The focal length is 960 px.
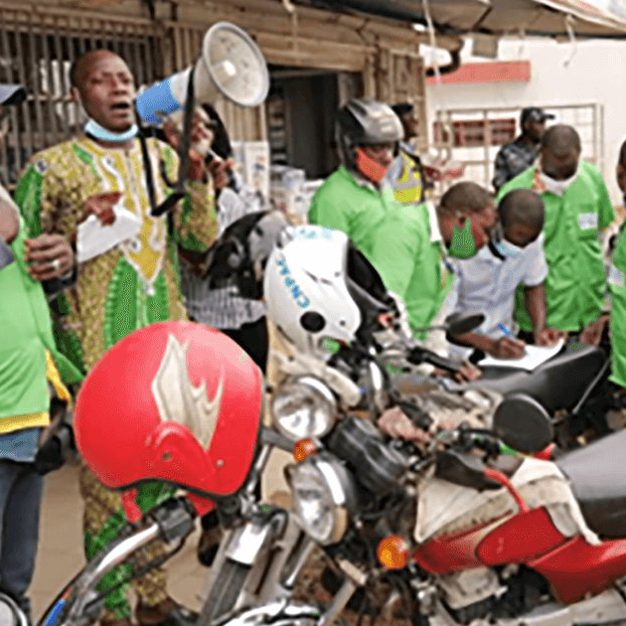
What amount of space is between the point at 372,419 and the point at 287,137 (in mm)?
7703

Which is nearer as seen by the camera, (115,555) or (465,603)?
(115,555)

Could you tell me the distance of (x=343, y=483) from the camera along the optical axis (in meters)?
2.07

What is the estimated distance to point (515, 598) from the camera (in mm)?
2442

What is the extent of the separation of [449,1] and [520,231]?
3017 mm

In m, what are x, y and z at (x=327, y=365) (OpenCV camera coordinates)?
(0.03, 0.12, 2.27)

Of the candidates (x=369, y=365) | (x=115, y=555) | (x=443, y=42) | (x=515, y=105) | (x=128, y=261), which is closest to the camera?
(x=115, y=555)

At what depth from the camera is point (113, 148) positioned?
293 centimetres

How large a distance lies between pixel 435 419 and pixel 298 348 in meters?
0.37

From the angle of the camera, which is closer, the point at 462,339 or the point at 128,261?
the point at 128,261

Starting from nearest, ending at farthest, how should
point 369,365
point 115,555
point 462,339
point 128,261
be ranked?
point 115,555 → point 369,365 → point 128,261 → point 462,339

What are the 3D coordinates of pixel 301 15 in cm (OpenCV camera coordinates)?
(-9, -218, 699)

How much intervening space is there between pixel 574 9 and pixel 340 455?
433 cm

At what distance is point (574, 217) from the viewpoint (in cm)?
476

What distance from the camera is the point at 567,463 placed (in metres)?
2.52

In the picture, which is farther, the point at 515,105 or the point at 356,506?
the point at 515,105

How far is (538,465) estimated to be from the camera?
2.33 meters

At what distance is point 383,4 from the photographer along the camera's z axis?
7219mm

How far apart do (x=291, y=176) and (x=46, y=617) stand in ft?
19.0

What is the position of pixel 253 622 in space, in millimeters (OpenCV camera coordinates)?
(-129, 675, 2086)

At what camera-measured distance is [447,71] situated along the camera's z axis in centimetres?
880

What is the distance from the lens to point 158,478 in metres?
1.77

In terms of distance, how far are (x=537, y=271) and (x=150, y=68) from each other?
2.67 m
